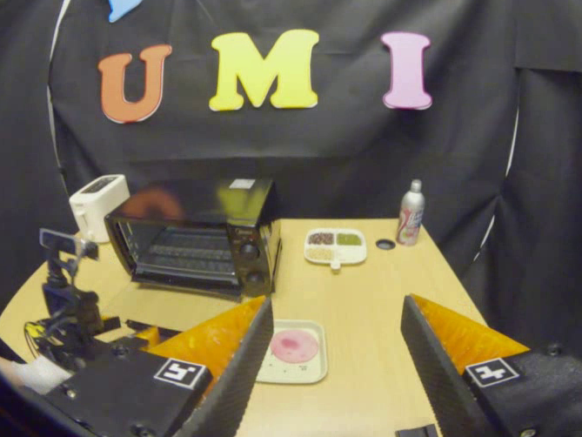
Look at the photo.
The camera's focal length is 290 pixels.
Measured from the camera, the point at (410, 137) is 0.82 metres away.
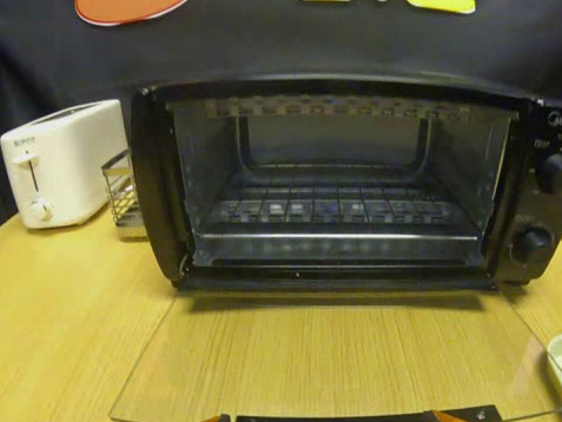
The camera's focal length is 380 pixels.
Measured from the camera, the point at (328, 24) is 0.57 metres away.
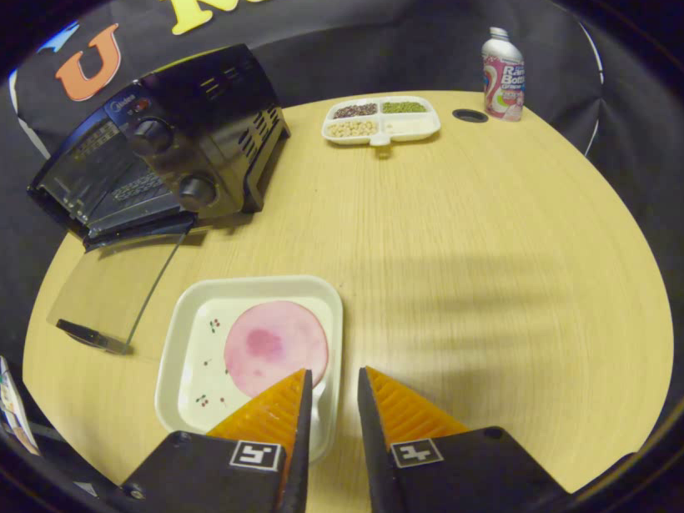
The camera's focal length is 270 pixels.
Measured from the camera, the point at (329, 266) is 0.21 metres away.
